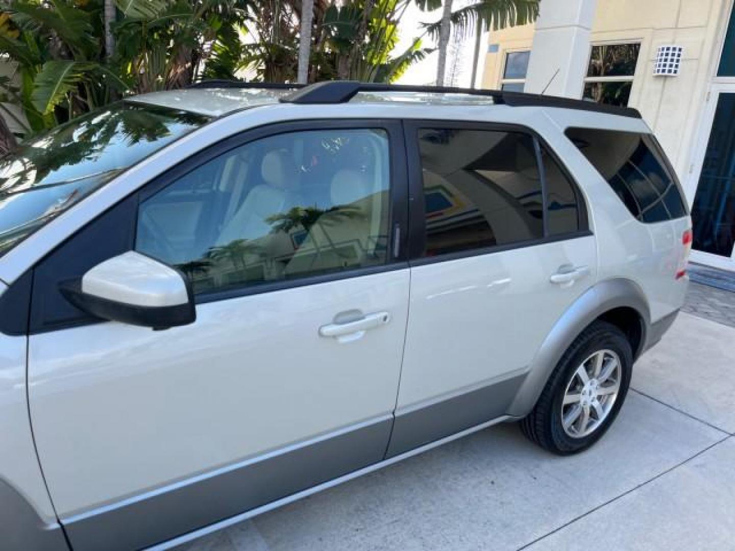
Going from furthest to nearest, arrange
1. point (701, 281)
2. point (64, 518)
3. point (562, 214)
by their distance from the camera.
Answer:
1. point (701, 281)
2. point (562, 214)
3. point (64, 518)

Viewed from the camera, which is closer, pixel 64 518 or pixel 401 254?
pixel 64 518

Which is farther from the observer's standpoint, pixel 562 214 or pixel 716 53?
pixel 716 53

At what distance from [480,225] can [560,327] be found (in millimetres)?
698

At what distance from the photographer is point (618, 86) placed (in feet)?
27.3

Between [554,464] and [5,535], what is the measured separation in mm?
2518

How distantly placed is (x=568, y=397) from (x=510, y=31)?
8.23 meters

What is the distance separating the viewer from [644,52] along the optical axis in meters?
7.79

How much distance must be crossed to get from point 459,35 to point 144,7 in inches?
155

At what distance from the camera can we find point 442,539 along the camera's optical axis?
8.18 feet

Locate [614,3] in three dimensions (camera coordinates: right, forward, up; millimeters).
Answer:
(3496, 8188, 3850)

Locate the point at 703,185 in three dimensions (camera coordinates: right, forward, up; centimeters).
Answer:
(443, 763, 118)

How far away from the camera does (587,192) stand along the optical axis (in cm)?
283

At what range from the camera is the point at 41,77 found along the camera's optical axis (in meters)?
4.76

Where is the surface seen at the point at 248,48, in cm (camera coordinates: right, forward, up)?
(-152, 738, 290)

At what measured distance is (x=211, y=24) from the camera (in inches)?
253

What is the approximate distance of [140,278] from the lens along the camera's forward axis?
57.8 inches

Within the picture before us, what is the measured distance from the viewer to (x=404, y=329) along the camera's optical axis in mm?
2146

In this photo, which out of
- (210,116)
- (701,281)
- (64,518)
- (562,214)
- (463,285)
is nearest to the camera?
(64,518)

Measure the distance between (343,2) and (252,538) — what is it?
689 centimetres

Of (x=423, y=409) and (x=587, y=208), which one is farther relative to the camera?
(x=587, y=208)

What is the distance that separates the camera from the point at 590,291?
2.81 m

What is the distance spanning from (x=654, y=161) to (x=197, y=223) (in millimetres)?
2694
